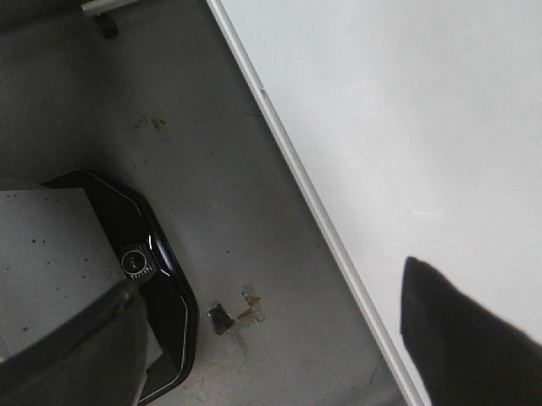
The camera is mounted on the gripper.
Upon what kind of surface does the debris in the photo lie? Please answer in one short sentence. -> The debris lies on a dull grey floor.
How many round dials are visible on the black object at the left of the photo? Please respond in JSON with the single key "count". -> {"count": 1}
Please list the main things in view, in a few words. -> White panel, black-edged object, floor debris, blurred gripper fingers
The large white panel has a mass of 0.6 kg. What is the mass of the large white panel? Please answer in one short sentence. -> The large white panel has a mass of 0.6 kg.
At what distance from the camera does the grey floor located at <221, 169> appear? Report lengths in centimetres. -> Roughly 108.8 centimeters
